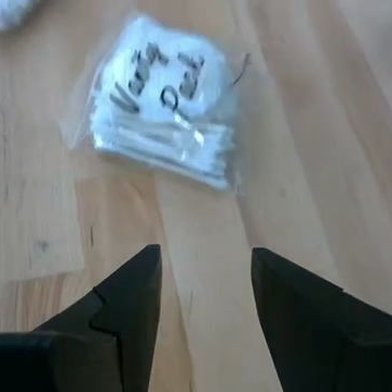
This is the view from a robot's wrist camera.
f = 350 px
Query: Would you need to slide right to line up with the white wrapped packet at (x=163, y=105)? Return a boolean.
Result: false
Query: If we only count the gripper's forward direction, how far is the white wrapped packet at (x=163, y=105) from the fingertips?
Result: The white wrapped packet at (x=163, y=105) is 9.4 centimetres ahead.
